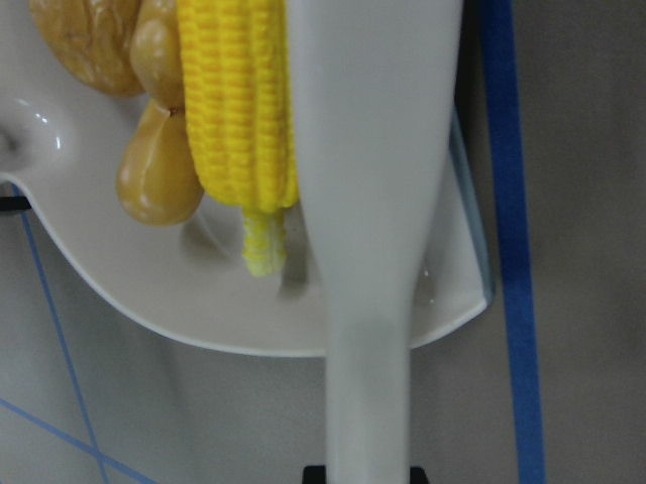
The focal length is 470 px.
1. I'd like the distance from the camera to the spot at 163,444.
35.8 cm, roughly.
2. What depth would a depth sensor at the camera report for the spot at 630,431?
Roughly 15.3 cm.
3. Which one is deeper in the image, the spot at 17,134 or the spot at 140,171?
The spot at 17,134 is further away.
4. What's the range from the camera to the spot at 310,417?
24.7 cm.
